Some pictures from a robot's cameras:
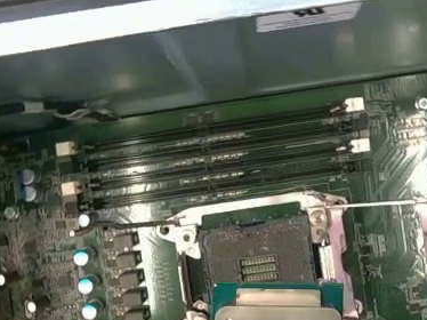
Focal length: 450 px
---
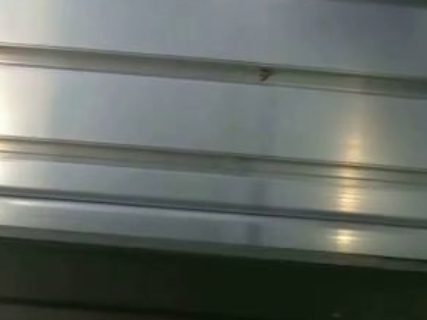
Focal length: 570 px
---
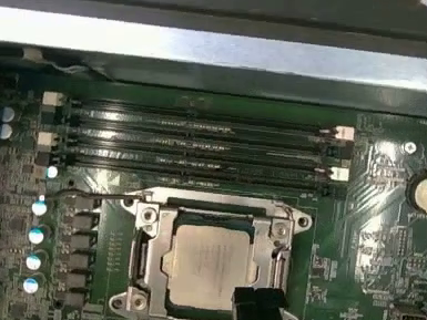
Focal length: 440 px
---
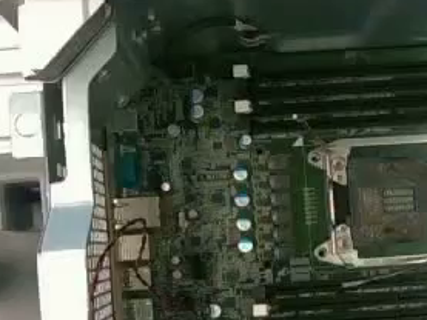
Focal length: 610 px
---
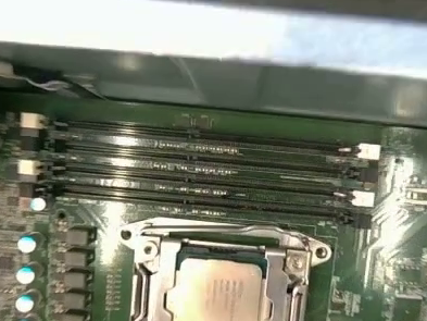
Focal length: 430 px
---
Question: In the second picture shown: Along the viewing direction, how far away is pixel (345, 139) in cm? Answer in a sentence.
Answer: Measured from the camera, pixel (345, 139) is 27.2 cm away.

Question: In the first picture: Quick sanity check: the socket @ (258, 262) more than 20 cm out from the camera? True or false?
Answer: True

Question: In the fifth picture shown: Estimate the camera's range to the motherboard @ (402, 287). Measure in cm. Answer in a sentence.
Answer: From where the picture was taken, the motherboard @ (402, 287) is about 20.3 cm away.

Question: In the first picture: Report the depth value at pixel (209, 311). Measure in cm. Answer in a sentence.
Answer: Pixel (209, 311) is at a depth of 24.0 cm.

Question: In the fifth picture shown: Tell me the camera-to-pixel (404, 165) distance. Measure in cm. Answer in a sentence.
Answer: The distance between the lens and pixel (404, 165) is 20.3 cm.

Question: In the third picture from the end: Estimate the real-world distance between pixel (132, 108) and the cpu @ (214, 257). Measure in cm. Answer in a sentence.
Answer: From pixel (132, 108) to the cpu @ (214, 257) it is 9.1 cm.

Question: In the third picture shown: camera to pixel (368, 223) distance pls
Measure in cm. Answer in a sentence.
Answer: The z-distance from the camera to pixel (368, 223) is 24.0 cm.

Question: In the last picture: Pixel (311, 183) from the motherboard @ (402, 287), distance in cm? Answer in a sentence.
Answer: The segment joining pixel (311, 183) and the motherboard @ (402, 287) has a length of 7.0 cm.

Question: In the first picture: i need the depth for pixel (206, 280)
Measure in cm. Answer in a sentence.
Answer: Seen from the camera, pixel (206, 280) lies at a depth of 24.1 cm.

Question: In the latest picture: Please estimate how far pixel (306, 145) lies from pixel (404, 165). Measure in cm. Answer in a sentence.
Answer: Measured in 3D, the distance from pixel (306, 145) to pixel (404, 165) is 4.9 cm.

